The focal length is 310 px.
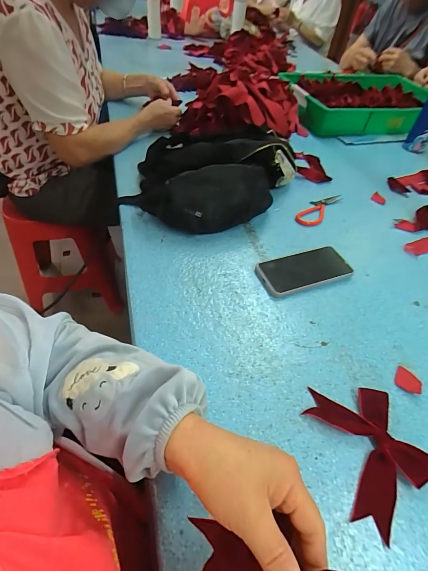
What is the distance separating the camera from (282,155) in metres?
0.67

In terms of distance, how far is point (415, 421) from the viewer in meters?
0.39

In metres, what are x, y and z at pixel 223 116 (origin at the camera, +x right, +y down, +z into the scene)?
(0.025, -0.440, 0.803)

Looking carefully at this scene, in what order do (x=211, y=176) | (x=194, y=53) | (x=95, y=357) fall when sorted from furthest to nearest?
(x=194, y=53)
(x=211, y=176)
(x=95, y=357)

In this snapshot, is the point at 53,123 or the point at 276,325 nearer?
the point at 276,325

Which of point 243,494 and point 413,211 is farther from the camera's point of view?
point 413,211

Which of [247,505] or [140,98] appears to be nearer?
[247,505]

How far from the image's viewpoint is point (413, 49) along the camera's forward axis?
1.32m

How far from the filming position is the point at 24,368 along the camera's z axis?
271mm

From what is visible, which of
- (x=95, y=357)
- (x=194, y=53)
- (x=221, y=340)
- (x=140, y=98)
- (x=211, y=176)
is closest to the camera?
(x=95, y=357)

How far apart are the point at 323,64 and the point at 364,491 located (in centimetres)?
185.8

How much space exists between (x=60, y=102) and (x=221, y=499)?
2.399ft

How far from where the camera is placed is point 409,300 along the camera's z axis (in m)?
0.52

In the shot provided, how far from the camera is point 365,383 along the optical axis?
1.362ft

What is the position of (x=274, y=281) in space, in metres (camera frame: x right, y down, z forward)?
(0.103, -0.007, 0.521)

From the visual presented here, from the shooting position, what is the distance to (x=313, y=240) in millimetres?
597

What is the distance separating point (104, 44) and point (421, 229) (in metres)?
1.68

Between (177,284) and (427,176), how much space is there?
72.7cm

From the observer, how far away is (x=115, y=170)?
744 millimetres

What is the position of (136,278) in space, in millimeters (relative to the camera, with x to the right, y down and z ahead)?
(-127, -12, 506)

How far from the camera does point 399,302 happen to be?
519 mm

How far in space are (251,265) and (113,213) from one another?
556 mm

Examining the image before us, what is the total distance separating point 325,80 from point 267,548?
127.0 centimetres
